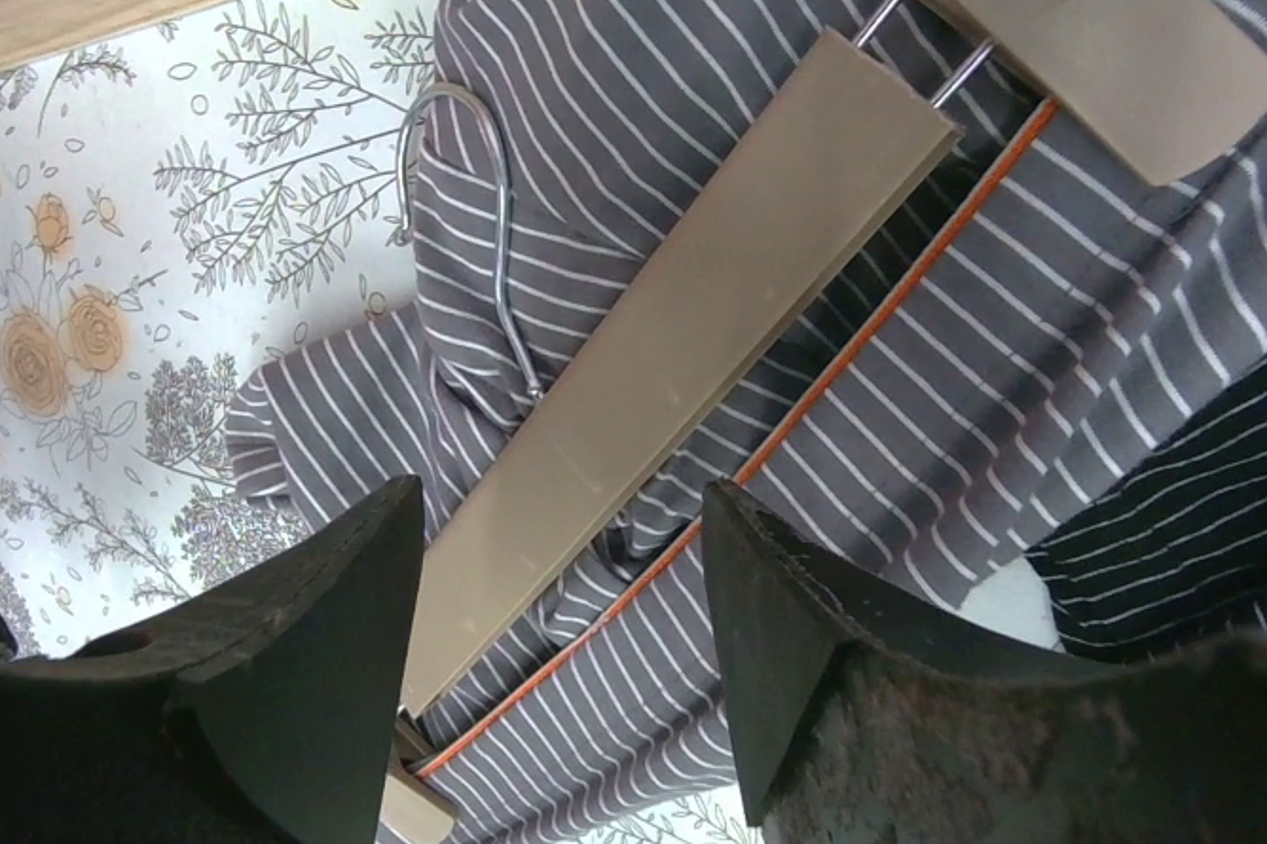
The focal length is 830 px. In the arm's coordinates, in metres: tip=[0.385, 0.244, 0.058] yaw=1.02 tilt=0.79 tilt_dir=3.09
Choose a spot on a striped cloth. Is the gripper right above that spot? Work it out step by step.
Striped cloth: pixel (1097, 298)
Going straight down, the gripper lands at: (611, 461)
Offset right in the picture ≈ 0.082 m
Offset up in the picture ≈ 0.036 m
Picture right, in the arm's axes = (cos(yaw), sin(yaw)) = (cos(1.02), sin(1.02)) = (0.523, 0.852)
Picture up, in the arm's axes = (-sin(yaw), cos(yaw)) = (-0.852, 0.523)
Move = offset right × picture right + offset up × picture up = 0.082 × (0.523, 0.852) + 0.036 × (-0.852, 0.523) = (0.012, 0.089) m
New position = tip + move = (0.385, 0.244) + (0.012, 0.089) = (0.397, 0.333) m
Distance to move = √(0.012² + 0.089²) = 0.090 m
Lined up (within 0.02 m)? 0.090 ≥ 0.02, so no
